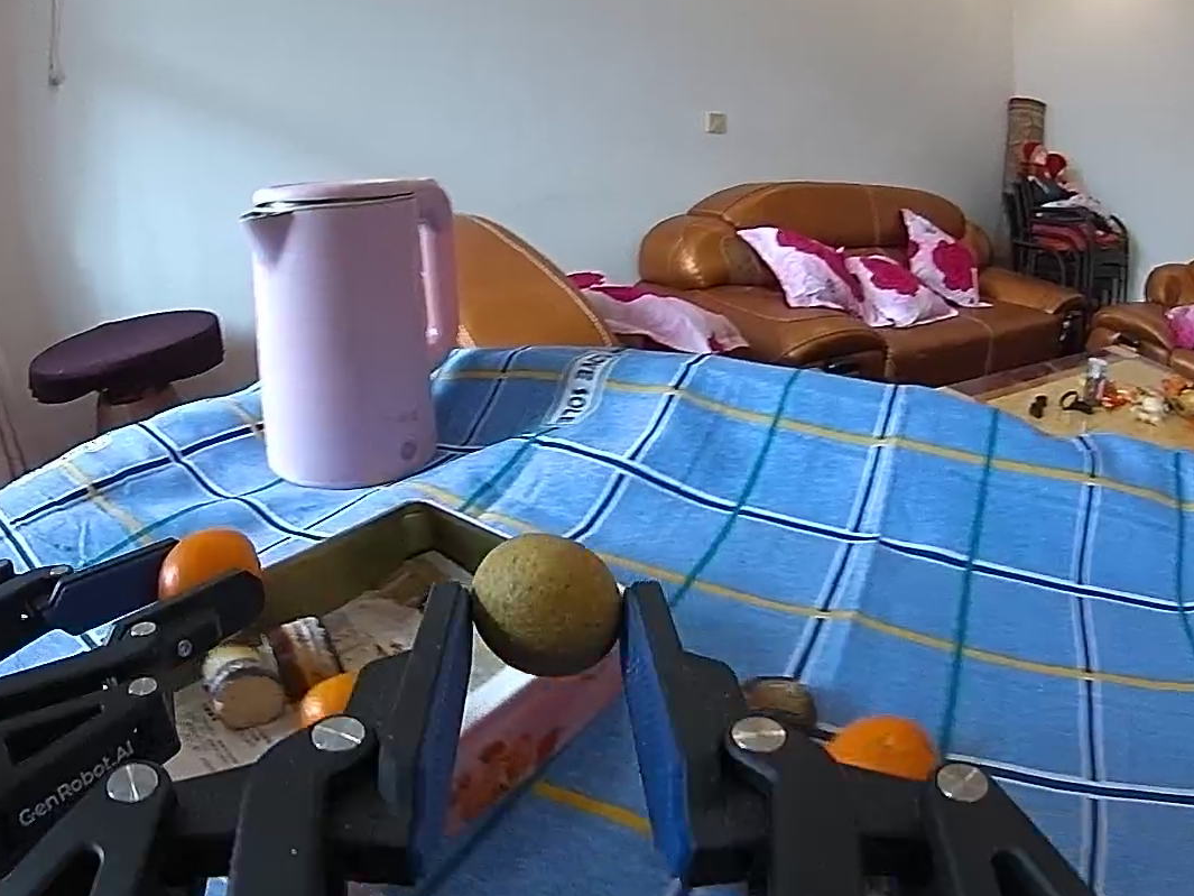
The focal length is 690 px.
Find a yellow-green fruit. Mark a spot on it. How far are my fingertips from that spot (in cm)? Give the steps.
Where the fingertips would meet: at (545, 613), depth: about 12.9 cm
Yellow-green fruit: at (546, 600), depth: about 11.2 cm
Forward = object depth - fingertip depth = 11.2 - 12.9 = -1.7 cm
Right of the fingertips: about 0.0 cm
Down from the fingertips: about -0.7 cm
Total distance = sqrt(forward^2 + right^2 + down^2) = sqrt((-1.7)^2 + 0.0^2 + (-0.7)^2) = 1.8 cm
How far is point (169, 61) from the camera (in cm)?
179.2
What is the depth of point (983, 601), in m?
0.316
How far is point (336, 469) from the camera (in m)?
0.482
